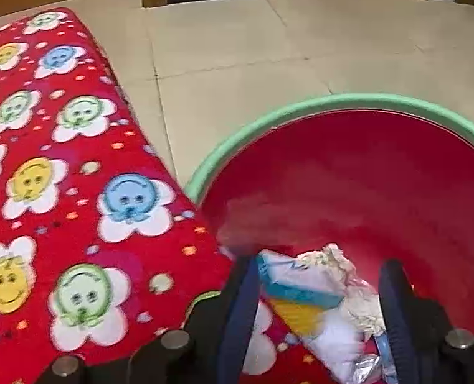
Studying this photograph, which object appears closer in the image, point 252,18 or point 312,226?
point 312,226

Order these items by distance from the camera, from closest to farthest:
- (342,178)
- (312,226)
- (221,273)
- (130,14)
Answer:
(221,273) < (342,178) < (312,226) < (130,14)

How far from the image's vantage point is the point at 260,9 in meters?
1.39

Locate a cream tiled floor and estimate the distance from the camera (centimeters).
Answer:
(391, 51), 127.9 centimeters

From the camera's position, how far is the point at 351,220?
1.273 ft

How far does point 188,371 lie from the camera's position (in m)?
0.08

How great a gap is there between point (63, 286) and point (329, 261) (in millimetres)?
327

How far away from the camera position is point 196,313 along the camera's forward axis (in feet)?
0.31

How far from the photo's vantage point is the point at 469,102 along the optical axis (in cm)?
113.2

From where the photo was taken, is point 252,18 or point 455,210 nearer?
point 455,210

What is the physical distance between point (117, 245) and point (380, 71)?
123.9 centimetres

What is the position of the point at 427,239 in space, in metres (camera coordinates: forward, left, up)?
(0.331, -0.180, -0.047)

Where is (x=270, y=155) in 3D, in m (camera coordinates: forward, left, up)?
(0.294, -0.026, 0.029)

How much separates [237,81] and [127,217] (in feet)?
3.31

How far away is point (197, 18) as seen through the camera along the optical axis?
52.03 inches

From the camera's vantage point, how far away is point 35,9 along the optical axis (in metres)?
1.35

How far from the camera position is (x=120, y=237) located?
16.6 centimetres

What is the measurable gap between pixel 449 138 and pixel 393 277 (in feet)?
0.69

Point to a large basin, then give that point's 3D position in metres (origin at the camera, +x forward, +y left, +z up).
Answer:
(448,119), at (0.255, -0.159, 0.055)
